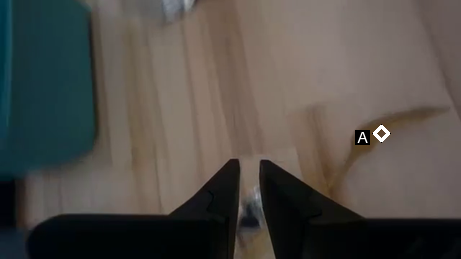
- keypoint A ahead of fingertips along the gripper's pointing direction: 0.039 metres
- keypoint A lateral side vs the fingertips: Right
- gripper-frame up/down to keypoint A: Up: 0.005 metres
